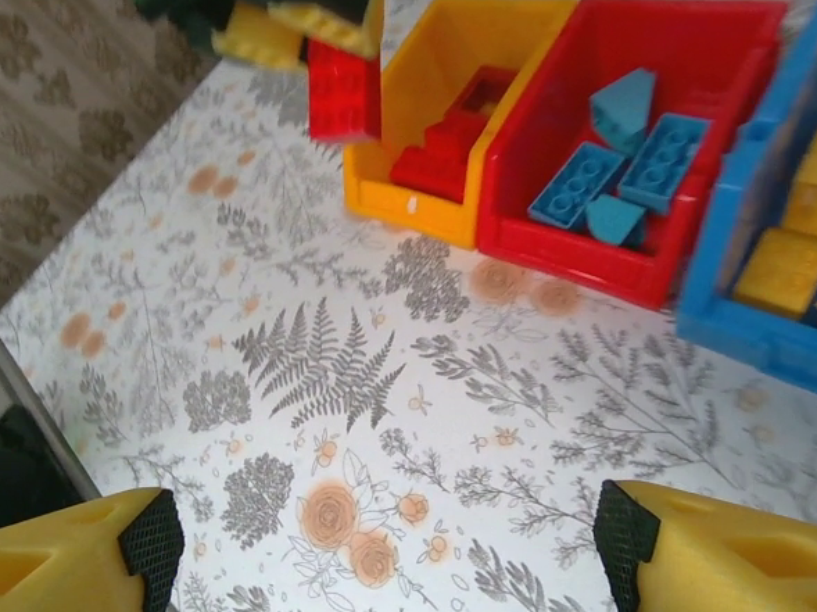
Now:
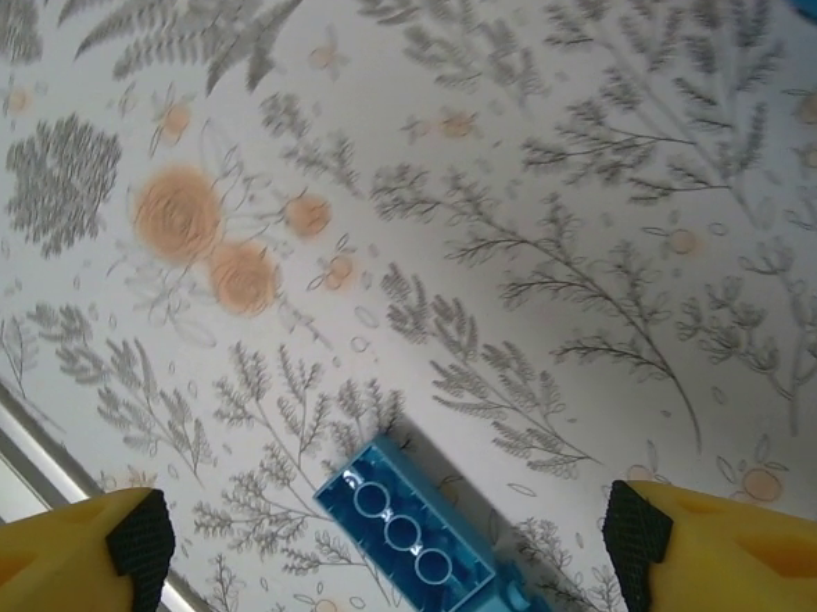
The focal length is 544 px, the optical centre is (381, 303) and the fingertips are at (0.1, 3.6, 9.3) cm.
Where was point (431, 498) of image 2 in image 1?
out of view
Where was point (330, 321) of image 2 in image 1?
[435, 586]
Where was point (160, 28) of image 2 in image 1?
[319, 395]
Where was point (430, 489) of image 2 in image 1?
out of view
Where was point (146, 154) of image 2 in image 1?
[309, 474]
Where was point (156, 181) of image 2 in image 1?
[315, 491]
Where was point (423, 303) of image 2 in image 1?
[499, 568]
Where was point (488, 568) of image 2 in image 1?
out of view
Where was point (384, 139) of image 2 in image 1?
[460, 451]
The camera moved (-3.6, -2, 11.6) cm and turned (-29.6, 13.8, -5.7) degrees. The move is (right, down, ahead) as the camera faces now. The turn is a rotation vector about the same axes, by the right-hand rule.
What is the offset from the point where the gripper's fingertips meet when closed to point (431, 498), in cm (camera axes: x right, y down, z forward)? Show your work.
Same point in image 1: out of view, so can't triangulate
Depth ≈ 19.8 cm
Right of the camera = (x - centre x) · depth / focal length = (431 - 381) · 19.8 / 544 = 1.8 cm
Down from the camera = (y - centre y) · depth / focal length = (498 - 303) · 19.8 / 544 = 7.1 cm
From the fingertips = (right, down, depth) - fingertips = (1.8, 7.1, 19.8) - (0.1, 3.6, 9.3) = (1.7, 3.5, 10.5) cm
Between the fingers? no
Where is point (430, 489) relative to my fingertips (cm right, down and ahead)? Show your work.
Same point in image 1: out of view, so can't triangulate
Depth ≈ 20.6 cm
Right of the camera = (x - centre x) · depth / focal length = (430 - 381) · 20.6 / 544 = 1.9 cm
Down from the camera = (y - centre y) · depth / focal length = (489 - 303) · 20.6 / 544 = 7.0 cm
From the fingertips = (right, down, depth) - fingertips = (1.9, 7.0, 20.6) - (0.1, 3.6, 9.3) = (1.8, 3.4, 11.3) cm
Between the fingers? no
